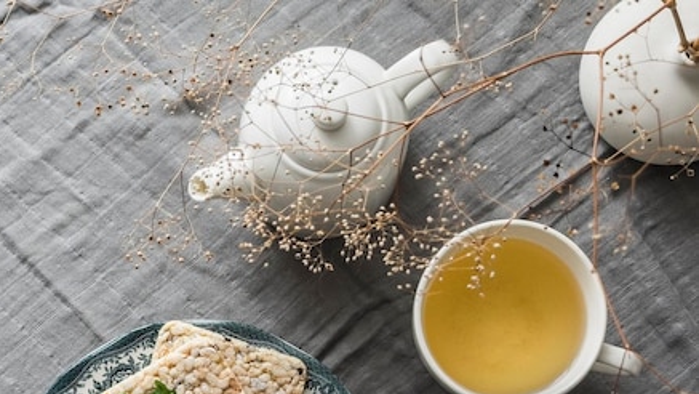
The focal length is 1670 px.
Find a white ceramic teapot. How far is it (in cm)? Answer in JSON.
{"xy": [327, 136], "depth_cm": 89.3}
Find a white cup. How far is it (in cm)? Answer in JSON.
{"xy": [514, 316], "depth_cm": 93.7}
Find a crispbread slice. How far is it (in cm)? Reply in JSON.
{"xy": [216, 391], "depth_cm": 95.9}
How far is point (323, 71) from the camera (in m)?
0.90
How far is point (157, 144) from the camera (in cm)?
99.4
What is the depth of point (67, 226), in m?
1.00
